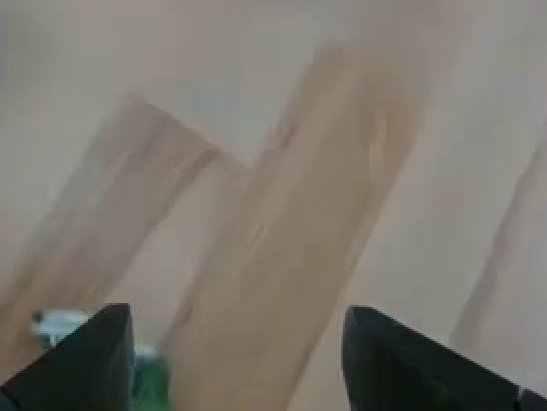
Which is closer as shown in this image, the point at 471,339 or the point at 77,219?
the point at 77,219

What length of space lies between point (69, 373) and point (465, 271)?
0.794ft

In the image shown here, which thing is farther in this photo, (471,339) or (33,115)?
(471,339)

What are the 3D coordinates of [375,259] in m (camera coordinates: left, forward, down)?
(-0.040, 0.271, 0.022)

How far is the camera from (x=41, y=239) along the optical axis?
0.209 metres

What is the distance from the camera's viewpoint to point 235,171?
0.792 feet

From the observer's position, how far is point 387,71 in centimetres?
27.1

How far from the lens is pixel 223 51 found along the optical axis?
237 mm

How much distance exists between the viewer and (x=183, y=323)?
0.768 feet

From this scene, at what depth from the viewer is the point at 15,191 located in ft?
0.673

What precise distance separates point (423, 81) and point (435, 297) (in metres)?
0.091

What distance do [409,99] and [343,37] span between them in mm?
39

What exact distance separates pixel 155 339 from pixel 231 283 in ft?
0.115

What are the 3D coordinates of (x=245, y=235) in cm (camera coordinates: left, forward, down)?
(1.1, 24.4, 1.1)

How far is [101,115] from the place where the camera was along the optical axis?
0.217m

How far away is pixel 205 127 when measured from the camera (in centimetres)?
23.5

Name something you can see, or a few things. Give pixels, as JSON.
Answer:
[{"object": "tiny pale green-and-whitish scrap", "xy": [135, 393]}]

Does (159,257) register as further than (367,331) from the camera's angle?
Yes
